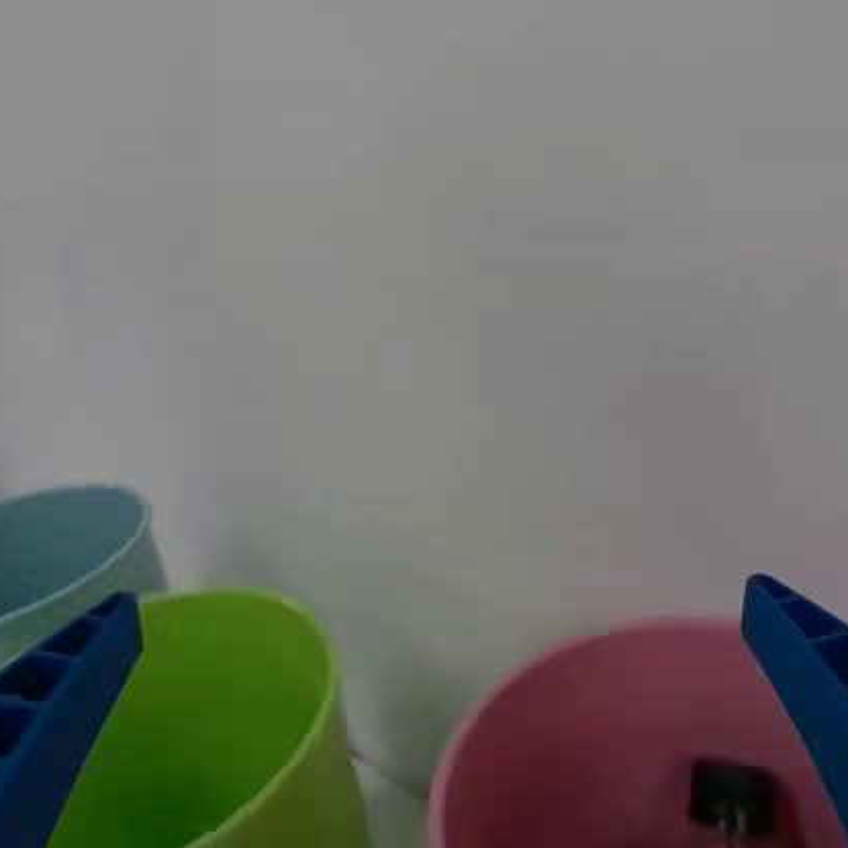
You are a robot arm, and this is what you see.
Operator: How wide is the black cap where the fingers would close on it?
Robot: 2.9 cm.
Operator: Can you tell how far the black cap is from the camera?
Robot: 29.1 cm.
